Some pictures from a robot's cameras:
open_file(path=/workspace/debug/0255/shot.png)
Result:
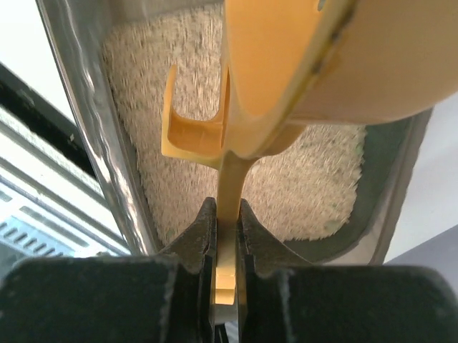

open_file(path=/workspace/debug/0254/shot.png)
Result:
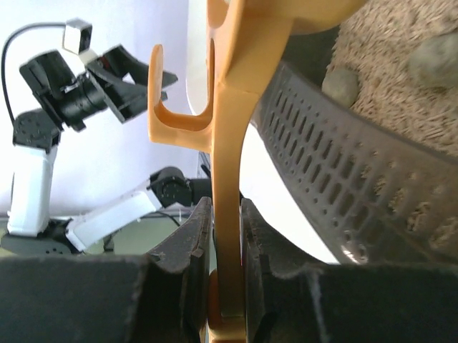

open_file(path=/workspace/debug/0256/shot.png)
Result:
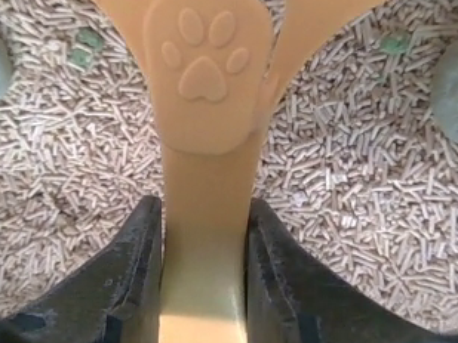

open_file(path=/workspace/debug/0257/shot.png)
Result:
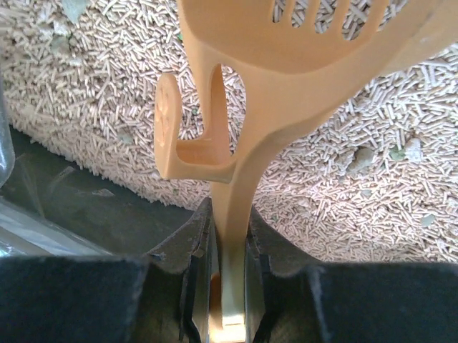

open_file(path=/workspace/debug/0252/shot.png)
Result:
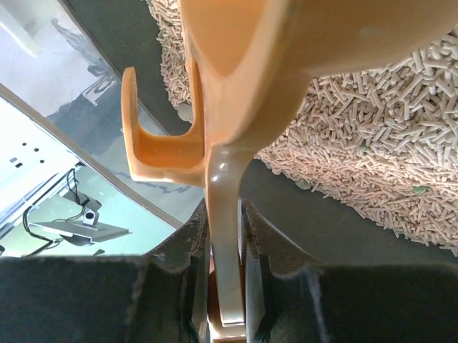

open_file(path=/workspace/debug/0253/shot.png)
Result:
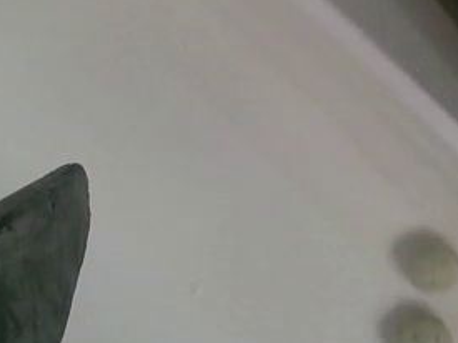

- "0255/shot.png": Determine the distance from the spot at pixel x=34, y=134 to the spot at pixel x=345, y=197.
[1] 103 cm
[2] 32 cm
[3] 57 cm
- [2] 32 cm
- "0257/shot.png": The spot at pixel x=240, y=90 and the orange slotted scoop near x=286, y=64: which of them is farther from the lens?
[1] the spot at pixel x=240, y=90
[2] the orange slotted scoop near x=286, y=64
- [1] the spot at pixel x=240, y=90
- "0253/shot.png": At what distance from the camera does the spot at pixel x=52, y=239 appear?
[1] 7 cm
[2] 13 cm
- [2] 13 cm
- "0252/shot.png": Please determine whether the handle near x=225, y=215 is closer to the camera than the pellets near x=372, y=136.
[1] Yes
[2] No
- [1] Yes
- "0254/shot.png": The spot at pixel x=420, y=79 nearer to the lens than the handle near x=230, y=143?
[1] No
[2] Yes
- [1] No
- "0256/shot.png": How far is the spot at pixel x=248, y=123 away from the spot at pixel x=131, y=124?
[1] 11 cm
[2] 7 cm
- [2] 7 cm
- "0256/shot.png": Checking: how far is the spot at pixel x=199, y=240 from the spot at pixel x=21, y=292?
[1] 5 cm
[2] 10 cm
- [2] 10 cm
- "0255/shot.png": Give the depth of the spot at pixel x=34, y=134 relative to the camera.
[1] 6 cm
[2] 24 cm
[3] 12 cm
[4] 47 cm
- [2] 24 cm
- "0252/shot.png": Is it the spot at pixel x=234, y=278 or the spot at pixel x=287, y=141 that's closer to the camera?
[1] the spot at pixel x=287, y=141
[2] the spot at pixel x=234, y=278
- [2] the spot at pixel x=234, y=278
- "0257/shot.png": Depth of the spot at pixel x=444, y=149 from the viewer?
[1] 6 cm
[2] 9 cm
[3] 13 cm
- [3] 13 cm
